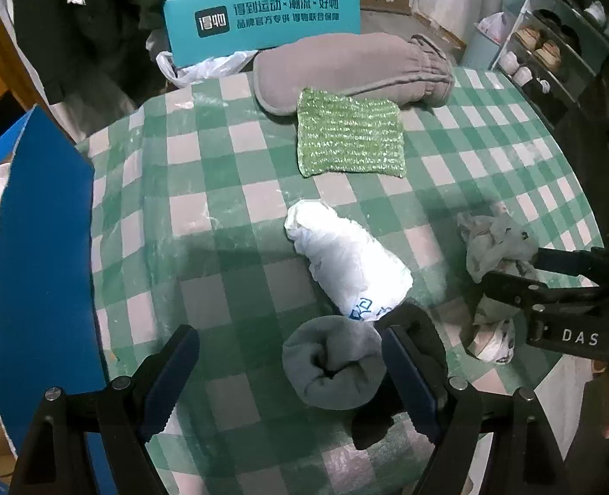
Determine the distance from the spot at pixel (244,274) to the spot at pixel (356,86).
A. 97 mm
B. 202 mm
B

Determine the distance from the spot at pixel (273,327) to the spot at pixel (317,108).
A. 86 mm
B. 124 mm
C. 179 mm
C

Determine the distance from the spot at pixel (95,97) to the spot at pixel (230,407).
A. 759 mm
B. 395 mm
A

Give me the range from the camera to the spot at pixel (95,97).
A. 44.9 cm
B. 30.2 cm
A

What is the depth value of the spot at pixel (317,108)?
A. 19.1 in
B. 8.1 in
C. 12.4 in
B

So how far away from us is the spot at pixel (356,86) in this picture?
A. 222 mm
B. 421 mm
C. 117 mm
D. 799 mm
A

